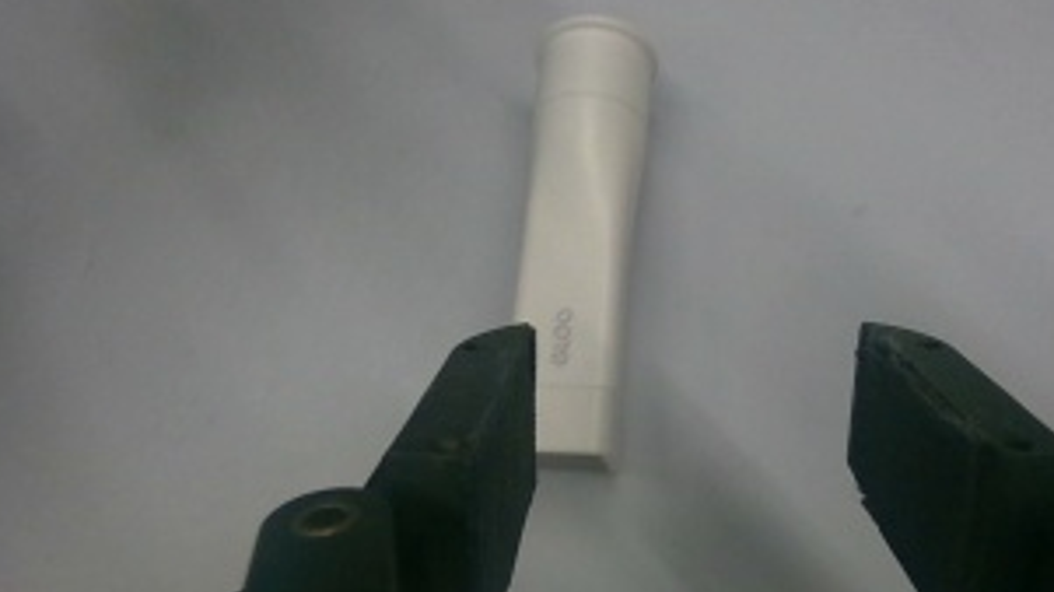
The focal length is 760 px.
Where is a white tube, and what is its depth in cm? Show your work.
Position in the image: (597, 64)
Edges: (526, 236), (627, 246)
Span in pixels = √((627 - 526)² + (246 - 236)²) = 101 px
Actual span ≈ 1.8 cm
Distance from the camera = focal length · actual span / span in pixels = 760 · 1.8 / 101 = 13.5 cm
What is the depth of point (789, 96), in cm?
16.7
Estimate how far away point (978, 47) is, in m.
0.168
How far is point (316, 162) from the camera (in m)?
0.172
